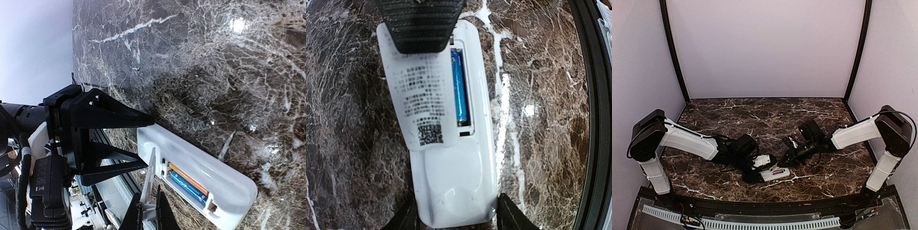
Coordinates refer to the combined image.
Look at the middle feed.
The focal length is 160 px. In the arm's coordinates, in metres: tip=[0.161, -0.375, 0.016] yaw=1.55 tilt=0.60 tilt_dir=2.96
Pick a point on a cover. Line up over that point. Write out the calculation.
Cover: pixel (418, 91)
Spot straight below the gripper: (458, 202)
Gap right in the image ≈ -0.019 m
Gap up in the image ≈ 0.057 m
Image right, in the arm's axes = (cos(yaw), sin(yaw)) = (cos(1.55), sin(1.55)) = (0.021, 1.000)
Image up, in the arm's axes = (-sin(yaw), cos(yaw)) = (-1.000, 0.021)
Move = gap right * image right + gap up * image up = -0.019 * (0.021, 1.000) + 0.057 * (-1.000, 0.021) = (-0.057, -0.018) m
New position = tip + move = (0.161, -0.375) + (-0.057, -0.018) = (0.104, -0.393) m
Length of the move = sqrt((-0.057)^2 + (-0.018)^2) = 0.060 m
Lined up to begin with (within 0.02 m)? 0.060 >= 0.02, so no
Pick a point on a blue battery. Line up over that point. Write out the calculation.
Blue battery: pixel (460, 88)
Spot straight below the gripper: (458, 202)
Gap right in the image ≈ 0.000 m
Gap up in the image ≈ 0.068 m
Image right, in the arm's axes = (cos(yaw), sin(yaw)) = (cos(1.55), sin(1.55)) = (0.021, 1.000)
Image up, in the arm's axes = (-sin(yaw), cos(yaw)) = (-1.000, 0.021)
Move = gap right * image right + gap up * image up = 0.000 * (0.021, 1.000) + 0.068 * (-1.000, 0.021) = (-0.068, 0.001) m
New position = tip + move = (0.161, -0.375) + (-0.068, 0.001) = (0.093, -0.374) m
Length of the move = sqrt((-0.068)^2 + 0.001^2) = 0.068 m
Lined up to begin with (within 0.02 m)? 0.068 >= 0.02, so no
